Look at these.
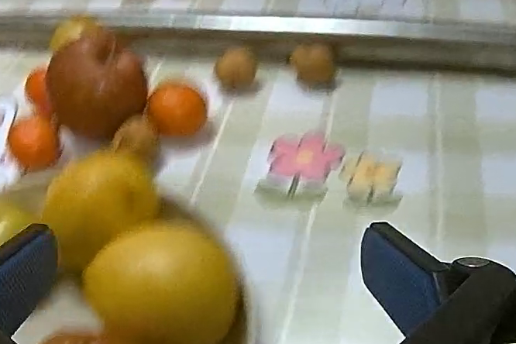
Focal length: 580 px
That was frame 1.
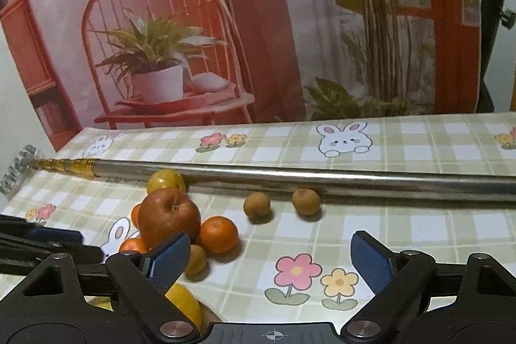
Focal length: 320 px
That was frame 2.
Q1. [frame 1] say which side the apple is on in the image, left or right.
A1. left

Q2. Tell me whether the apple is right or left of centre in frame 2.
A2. left

